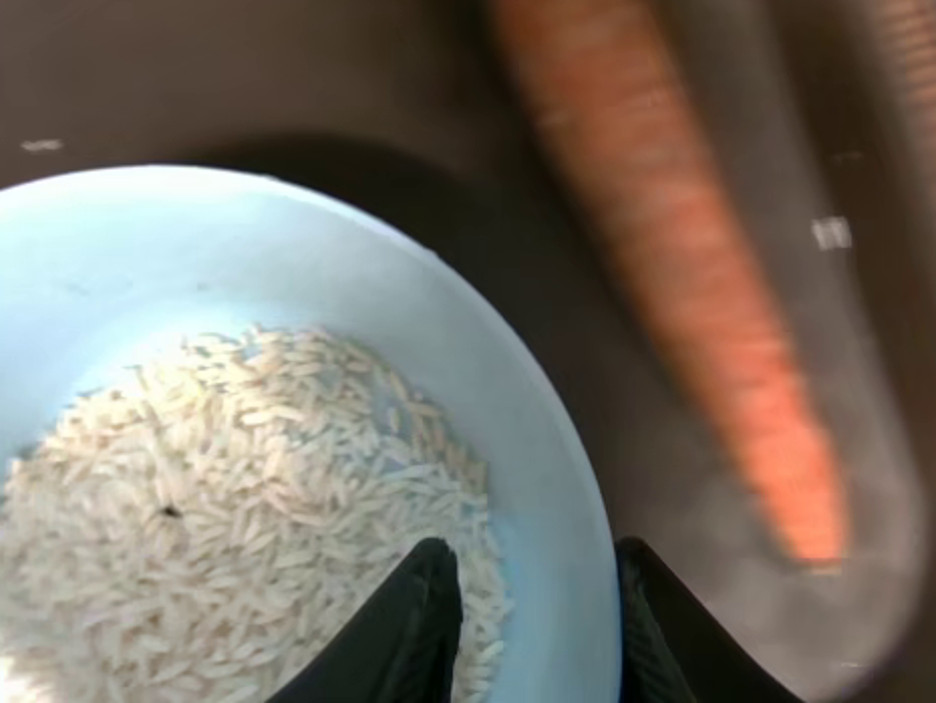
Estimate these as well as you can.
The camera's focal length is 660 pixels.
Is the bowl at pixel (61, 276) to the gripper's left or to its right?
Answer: Left
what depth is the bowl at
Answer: 3.6 in
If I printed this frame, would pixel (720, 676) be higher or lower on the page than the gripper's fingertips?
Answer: Lower
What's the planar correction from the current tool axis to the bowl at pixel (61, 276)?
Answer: Left by 2.5 in; up by 1.6 in
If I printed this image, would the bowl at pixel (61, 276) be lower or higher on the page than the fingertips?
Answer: Higher
